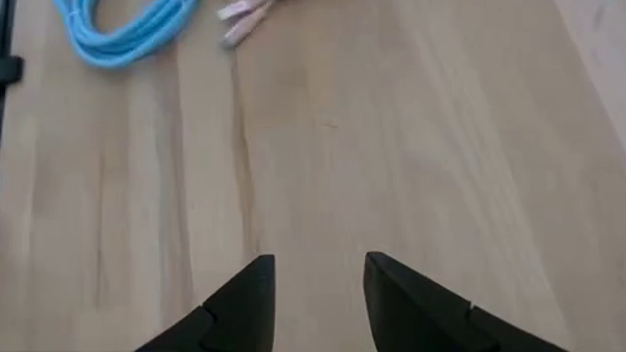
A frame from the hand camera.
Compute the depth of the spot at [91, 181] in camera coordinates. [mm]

296

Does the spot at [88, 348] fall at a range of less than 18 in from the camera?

yes

